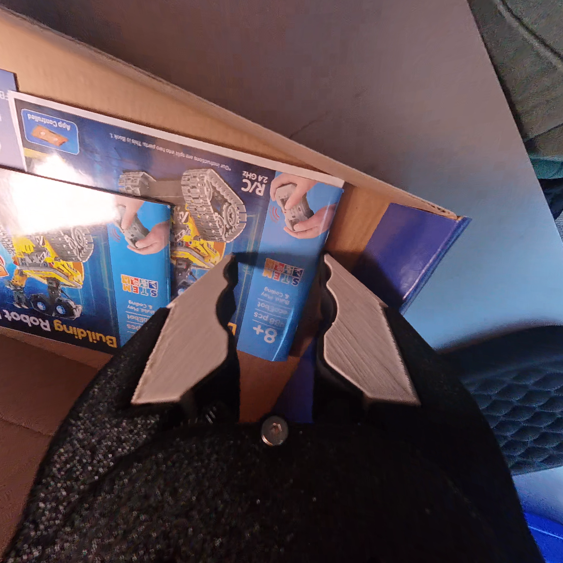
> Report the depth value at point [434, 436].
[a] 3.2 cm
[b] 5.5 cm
b
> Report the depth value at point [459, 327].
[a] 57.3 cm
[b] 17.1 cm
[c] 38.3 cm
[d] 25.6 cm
b
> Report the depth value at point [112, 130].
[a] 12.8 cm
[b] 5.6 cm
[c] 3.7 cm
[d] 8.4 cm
a
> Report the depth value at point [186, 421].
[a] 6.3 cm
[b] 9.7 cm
a
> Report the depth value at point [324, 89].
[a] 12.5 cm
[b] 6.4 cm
a
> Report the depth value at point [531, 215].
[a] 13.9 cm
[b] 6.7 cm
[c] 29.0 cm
a
